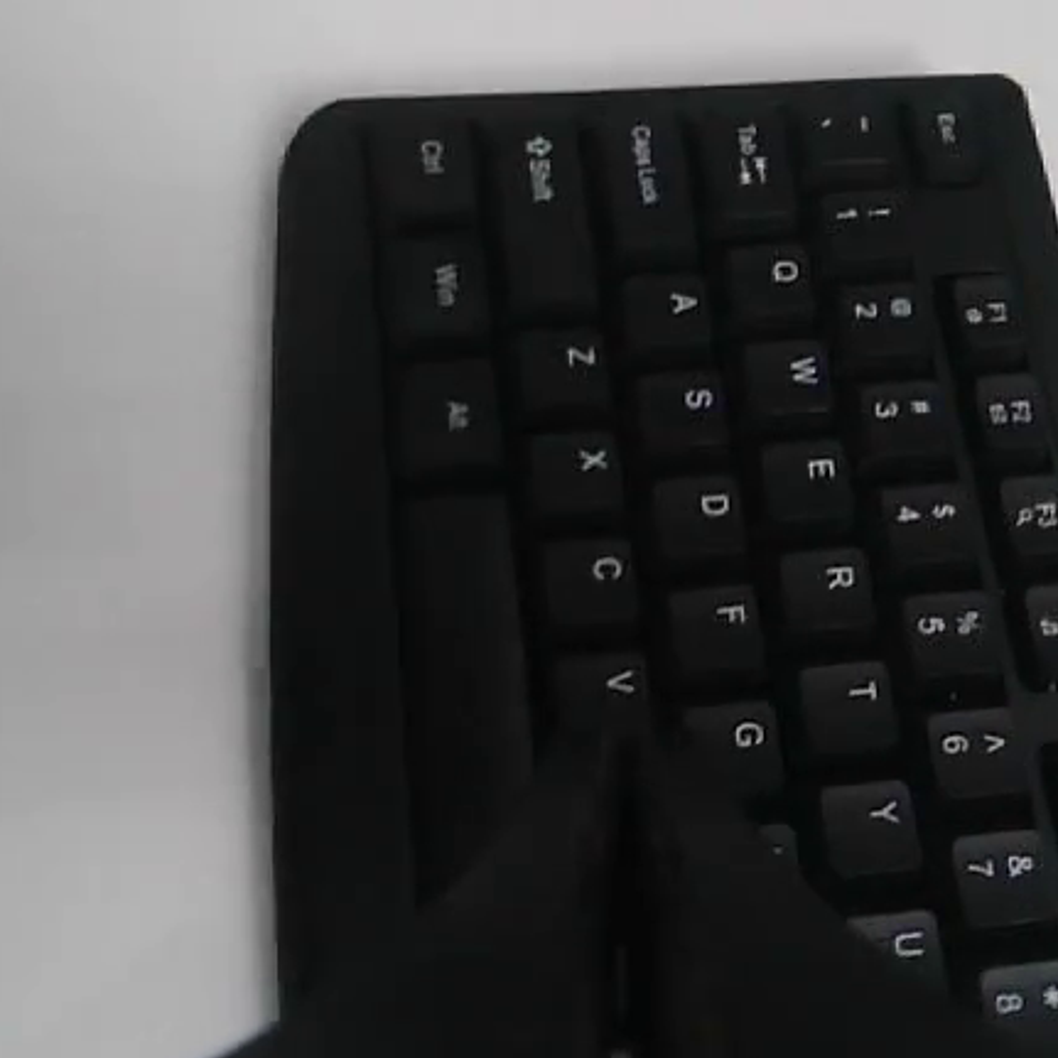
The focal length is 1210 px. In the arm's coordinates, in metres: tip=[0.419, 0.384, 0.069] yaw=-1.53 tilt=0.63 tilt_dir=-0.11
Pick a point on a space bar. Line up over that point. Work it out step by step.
Space bar: pixel (457, 664)
Where the gripper would land: (554, 873)
Offset right in the image: about -0.018 m
Offset up in the image: about 0.031 m
Image right, in the arm's axes = (cos(yaw), sin(yaw)) = (cos(-1.53), sin(-1.53)) = (0.041, -0.999)
Image up, in the arm's axes = (-sin(yaw), cos(yaw)) = (0.999, 0.041)
Move = offset right * image right + offset up * image up = -0.018 * (0.041, -0.999) + 0.031 * (0.999, 0.041) = (0.030, 0.019) m
Target = tip + move = (0.419, 0.384) + (0.030, 0.019) = (0.449, 0.403) m
Length of the move = sqrt(0.030^2 + 0.019^2) = 0.036 m
Already lined up (within 0.02 m)? 0.036 >= 0.02, so no
